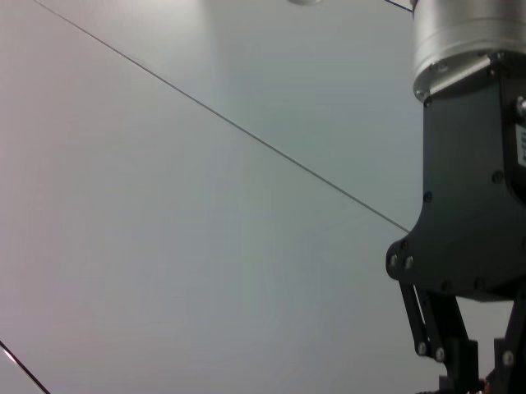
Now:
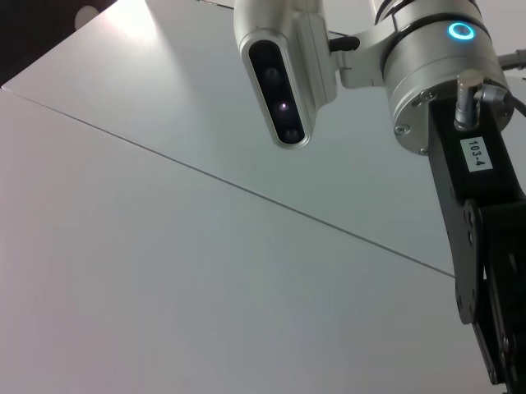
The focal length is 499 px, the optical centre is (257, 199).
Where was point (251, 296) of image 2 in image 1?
[240, 235]
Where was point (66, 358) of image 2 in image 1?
[49, 262]
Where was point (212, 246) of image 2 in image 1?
[209, 181]
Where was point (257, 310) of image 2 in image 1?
[244, 249]
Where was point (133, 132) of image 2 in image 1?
[146, 54]
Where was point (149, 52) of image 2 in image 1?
out of view
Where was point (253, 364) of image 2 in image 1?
[231, 298]
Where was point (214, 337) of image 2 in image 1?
[198, 267]
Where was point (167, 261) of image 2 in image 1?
[162, 187]
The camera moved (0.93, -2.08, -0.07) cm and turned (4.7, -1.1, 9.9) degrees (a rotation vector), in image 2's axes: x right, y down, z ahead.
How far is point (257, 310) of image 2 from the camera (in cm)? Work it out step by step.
Match in image 1: (244, 249)
Lens distortion: small
Without the rotation = (244, 249) rotated by (-4.7, 1.1, -9.9) degrees = (266, 291)
Shift in y = 291 - 310 = -19 px
Pixels from centre = 291 - 199 = 92 px
Depth = (focal length × move down - pixels from centre × move ahead) / shift = (499 × (-2.08) - 92 × (-0.07)) / (-19) = (-1037.92 - (-6.44)) / (-19) = -1031.48 / (-19) = 54.3 cm
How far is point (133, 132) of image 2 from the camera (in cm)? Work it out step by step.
Match in image 1: (146, 54)
Lens distortion: small
Without the rotation = (146, 54) rotated by (-4.7, 1.1, -9.9) degrees = (139, 118)
Shift in y = 118 - 132 = -14 px
Pixels from centre = 118 - 199 = -81 px
Depth = (focal length × move down - pixels from centre × move ahead) / shift = (499 × (-2.08) - (-81) × (-0.07)) / (-14) = (-1037.92 - 5.67) / (-14) = -1043.59 / (-14) = 74.5 cm
